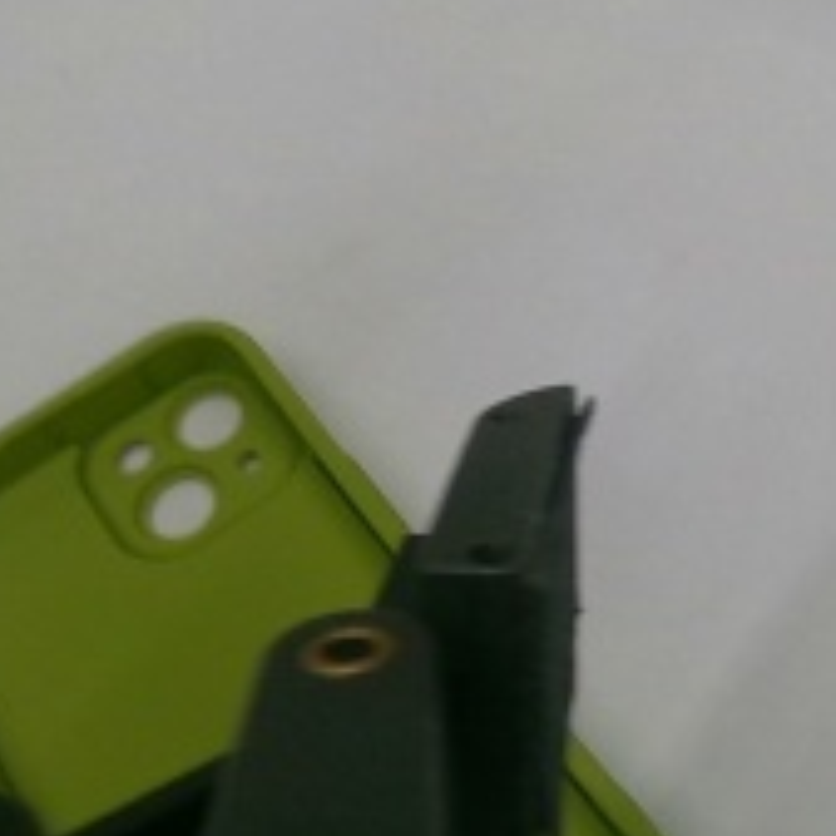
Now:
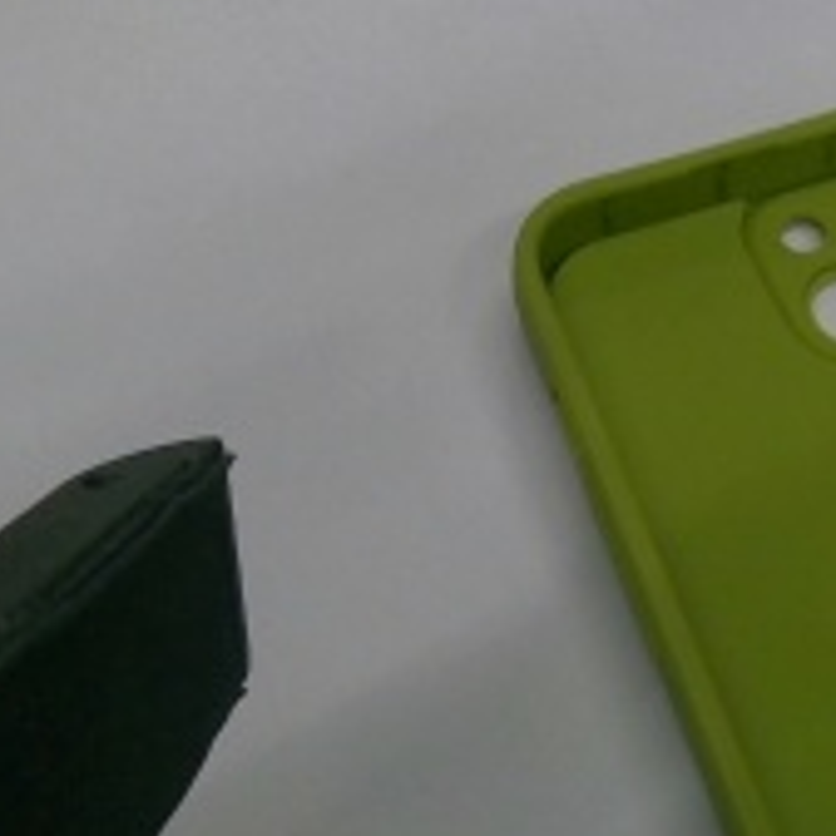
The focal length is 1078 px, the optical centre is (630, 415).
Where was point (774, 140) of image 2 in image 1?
[80, 390]
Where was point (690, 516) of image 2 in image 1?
[44, 733]
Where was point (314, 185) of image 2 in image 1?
out of view
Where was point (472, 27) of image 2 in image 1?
out of view
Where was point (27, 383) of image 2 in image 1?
out of view
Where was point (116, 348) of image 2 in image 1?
out of view
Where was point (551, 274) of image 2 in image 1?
out of view
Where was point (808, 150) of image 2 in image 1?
[118, 386]
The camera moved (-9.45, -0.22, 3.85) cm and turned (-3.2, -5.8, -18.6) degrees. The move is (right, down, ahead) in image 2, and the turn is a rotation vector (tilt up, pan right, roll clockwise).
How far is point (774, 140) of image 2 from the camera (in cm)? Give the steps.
Same point in image 1: (80, 390)
Lens distortion: small
Corrected for the turn = (80, 390) rotated by (3.2, 5.8, 18.6) degrees = (250, 182)
Disparity in x = 250 − 774 = -524 px
Pixels from centre = 250 − 630 = -380 px
Depth = (focal length × move right − pixels from centre × move ahead) ÷ disparity = (1078 × (-9.45) − (-380) × 3.85) ÷ (-524) = (-10187.1 − (-1463)) ÷ (-524) = -8724.1 ÷ (-524) = 16.6 cm
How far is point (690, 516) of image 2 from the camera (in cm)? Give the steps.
Same point in image 1: (44, 733)
Lens distortion: small
Corrected for the turn = (44, 733) rotated by (3.2, 5.8, 18.6) degrees = (126, 482)
Disparity in x = 126 − 690 = -564 px
Pixels from centre = 126 − 630 = -504 px
Depth = (focal length × move right − pixels from centre × move ahead) ÷ disparity = (1078 × (-9.45) − (-504) × 3.85) ÷ (-564) = (-10187.1 − (-1940.4)) ÷ (-564) = -8246.7 ÷ (-564) = 14.6 cm
